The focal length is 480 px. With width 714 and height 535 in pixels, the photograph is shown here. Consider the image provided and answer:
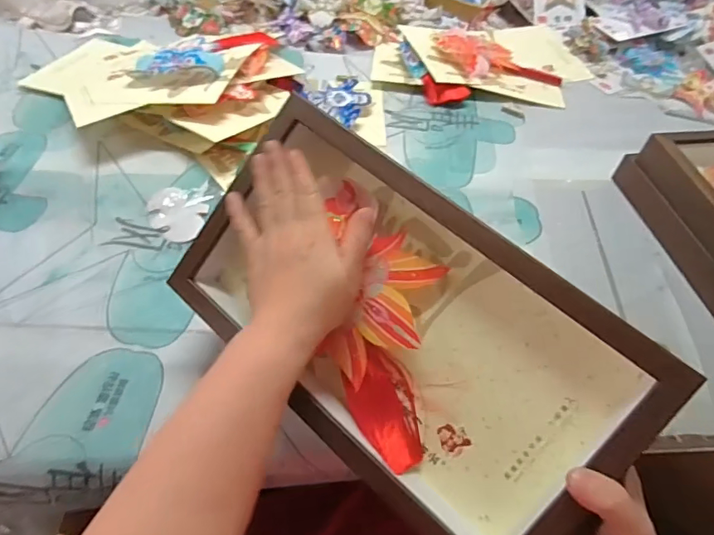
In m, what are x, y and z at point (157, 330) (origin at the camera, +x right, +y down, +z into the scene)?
(-0.206, 0.065, 0.504)

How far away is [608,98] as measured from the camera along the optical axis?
0.818 m

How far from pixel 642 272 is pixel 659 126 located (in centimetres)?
36.5

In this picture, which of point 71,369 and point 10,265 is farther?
point 10,265

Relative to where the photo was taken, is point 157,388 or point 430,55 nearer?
point 157,388

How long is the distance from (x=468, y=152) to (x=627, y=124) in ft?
0.957

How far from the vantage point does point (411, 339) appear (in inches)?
14.24

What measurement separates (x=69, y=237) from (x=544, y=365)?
1.769ft

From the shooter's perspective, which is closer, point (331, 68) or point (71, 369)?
point (71, 369)

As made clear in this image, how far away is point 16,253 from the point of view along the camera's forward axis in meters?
0.563

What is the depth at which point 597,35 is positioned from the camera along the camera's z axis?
2.933ft

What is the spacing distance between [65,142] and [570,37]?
2.949ft

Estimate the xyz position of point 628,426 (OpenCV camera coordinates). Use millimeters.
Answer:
(166, 97, 300)

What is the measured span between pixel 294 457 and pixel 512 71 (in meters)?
0.703

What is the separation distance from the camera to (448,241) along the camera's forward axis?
0.378 meters

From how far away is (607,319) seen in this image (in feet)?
0.974

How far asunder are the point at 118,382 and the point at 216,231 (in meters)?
0.191

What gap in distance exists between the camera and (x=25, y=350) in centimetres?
48.9

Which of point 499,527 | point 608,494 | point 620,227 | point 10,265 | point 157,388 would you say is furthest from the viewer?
point 620,227

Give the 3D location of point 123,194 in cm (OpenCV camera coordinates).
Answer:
(-30.0, -9.5, 62.1)

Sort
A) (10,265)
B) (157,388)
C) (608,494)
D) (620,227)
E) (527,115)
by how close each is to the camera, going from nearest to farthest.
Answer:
(608,494) → (157,388) → (10,265) → (620,227) → (527,115)

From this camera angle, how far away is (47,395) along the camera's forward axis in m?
0.462

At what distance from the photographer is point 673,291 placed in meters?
0.560
